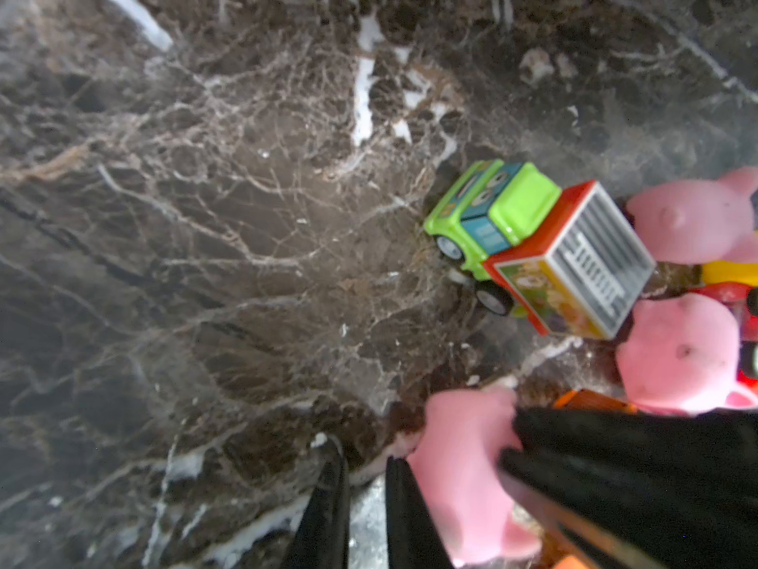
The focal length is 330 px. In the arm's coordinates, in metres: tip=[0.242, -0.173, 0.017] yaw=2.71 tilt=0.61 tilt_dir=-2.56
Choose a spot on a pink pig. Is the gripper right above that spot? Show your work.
Pink pig: pixel (695, 217)
Spot straight below the gripper: (362, 463)
Gap right in the picture ≈ 0.116 m
Gap up in the picture ≈ 0.073 m
Picture right, in the arm's axes = (cos(yaw), sin(yaw)) = (cos(2.71), sin(2.71)) = (-0.908, 0.418)
Picture up, in the arm's axes = (-sin(yaw), cos(yaw)) = (-0.418, -0.908)
Move = gap right × picture right + gap up × picture up = 0.116 × (-0.908, 0.418) + 0.073 × (-0.418, -0.908) = (-0.136, -0.018) m
Goal = tip + move = (0.242, -0.173) + (-0.136, -0.018) = (0.106, -0.191) m
Length of the move = √((-0.136)² + (-0.018)²) = 0.137 m
Lined up (within 0.02 m)? 0.137 ≥ 0.02, so no
